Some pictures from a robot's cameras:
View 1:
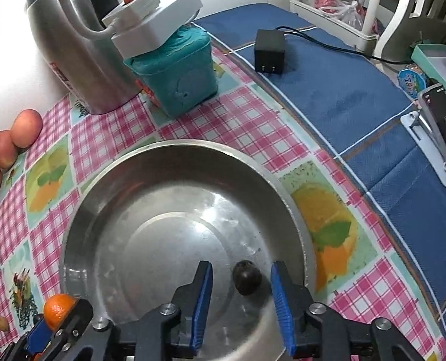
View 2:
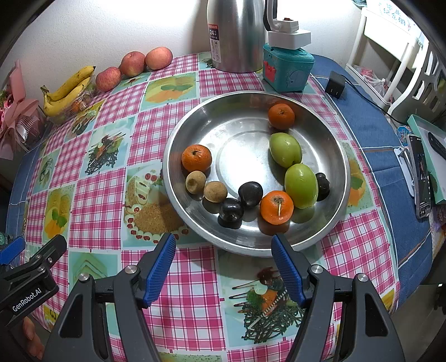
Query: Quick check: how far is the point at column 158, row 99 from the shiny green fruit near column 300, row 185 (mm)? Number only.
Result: 299
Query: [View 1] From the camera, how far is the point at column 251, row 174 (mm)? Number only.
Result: 182
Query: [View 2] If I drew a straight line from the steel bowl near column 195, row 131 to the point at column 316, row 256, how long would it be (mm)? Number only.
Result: 224
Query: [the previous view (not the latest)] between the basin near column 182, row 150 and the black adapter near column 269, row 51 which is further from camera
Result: black adapter
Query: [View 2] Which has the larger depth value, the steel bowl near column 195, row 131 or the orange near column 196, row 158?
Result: steel bowl
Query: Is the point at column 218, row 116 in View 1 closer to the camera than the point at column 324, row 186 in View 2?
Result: no
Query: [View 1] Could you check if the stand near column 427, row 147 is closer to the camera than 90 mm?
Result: no
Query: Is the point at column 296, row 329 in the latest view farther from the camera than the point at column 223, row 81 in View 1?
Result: no
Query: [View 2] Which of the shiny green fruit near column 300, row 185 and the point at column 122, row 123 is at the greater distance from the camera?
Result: point at column 122, row 123
